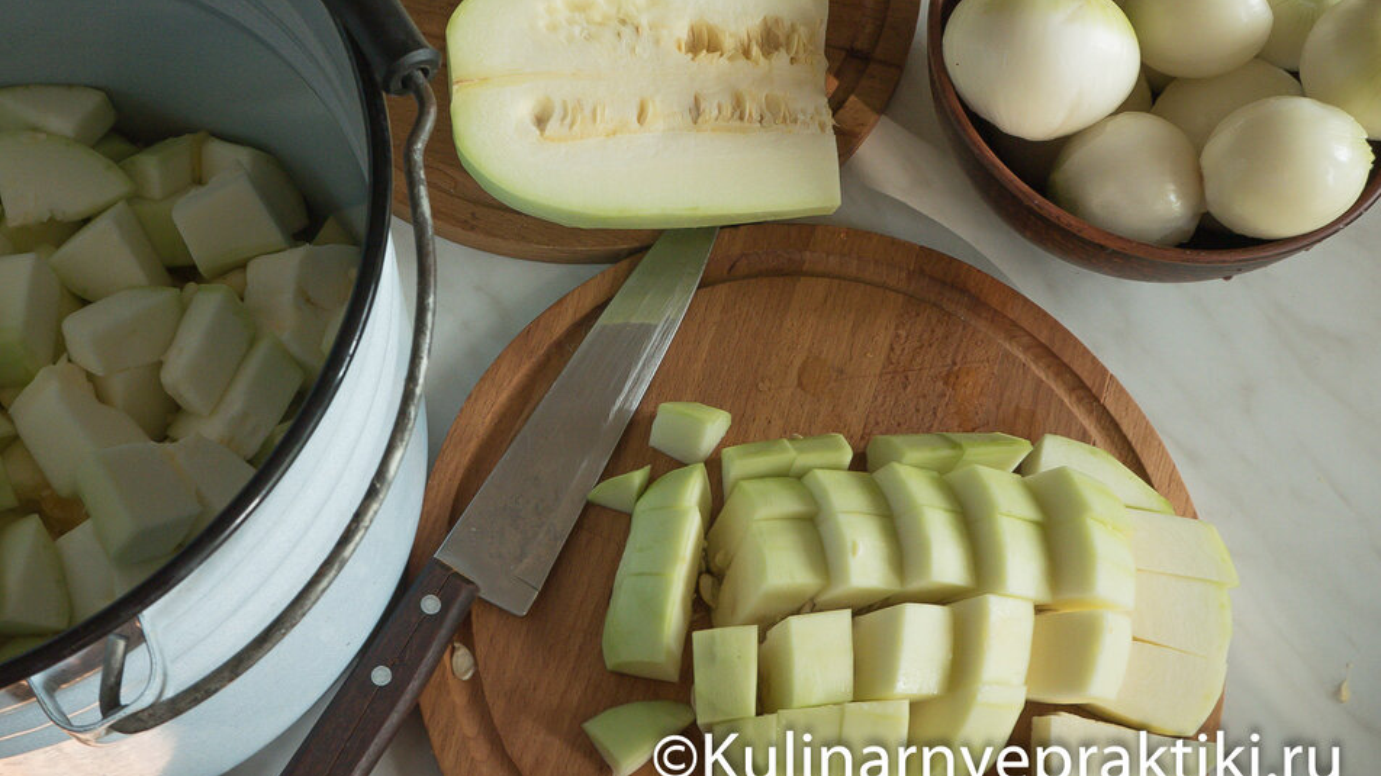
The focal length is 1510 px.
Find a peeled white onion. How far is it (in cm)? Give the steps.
Position in the image: (1040, 54)
Endpoints: (943, 38), (1138, 71)
Size in pixels = √((1138 - 943)² + (71 - 38)²) = 198 px
Actual size ≈ 7.7 cm
Distance = focal length × actual size / size in pixels = 1510 × 7.7 / 198 = 58.7 cm
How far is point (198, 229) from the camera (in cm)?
57.6
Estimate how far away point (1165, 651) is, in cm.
55.6
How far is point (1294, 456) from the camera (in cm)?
64.3
